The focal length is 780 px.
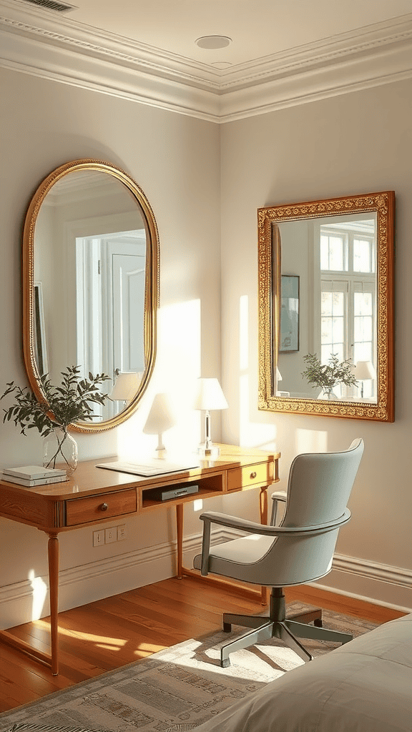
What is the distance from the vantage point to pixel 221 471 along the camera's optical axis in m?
3.75

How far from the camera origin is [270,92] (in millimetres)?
4211

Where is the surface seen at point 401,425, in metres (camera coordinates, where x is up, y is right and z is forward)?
(-0.29, 0.95, 3.76)

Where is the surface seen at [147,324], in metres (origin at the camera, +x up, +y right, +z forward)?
(0.22, -0.31, 4.12)

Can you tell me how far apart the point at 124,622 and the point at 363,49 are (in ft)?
9.75

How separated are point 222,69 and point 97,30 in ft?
2.63

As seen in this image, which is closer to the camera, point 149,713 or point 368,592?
point 149,713

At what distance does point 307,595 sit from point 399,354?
1.35 meters

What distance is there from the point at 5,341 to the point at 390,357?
1.82 meters

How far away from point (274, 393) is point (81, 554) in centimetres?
134

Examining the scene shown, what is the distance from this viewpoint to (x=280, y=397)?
4250 mm

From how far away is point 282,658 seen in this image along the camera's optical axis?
324cm

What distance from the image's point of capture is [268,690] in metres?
1.76

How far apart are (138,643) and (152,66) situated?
2.86 meters

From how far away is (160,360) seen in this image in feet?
13.9

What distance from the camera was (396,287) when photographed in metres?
3.74

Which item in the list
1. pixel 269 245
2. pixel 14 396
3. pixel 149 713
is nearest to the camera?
pixel 149 713

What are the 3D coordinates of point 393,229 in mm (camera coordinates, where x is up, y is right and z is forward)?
(653, 897, 3717)

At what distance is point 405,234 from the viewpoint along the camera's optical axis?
370 cm

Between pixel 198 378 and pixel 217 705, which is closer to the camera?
pixel 217 705

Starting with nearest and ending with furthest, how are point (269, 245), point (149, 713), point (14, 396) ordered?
1. point (149, 713)
2. point (14, 396)
3. point (269, 245)

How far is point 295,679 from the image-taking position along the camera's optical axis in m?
1.75
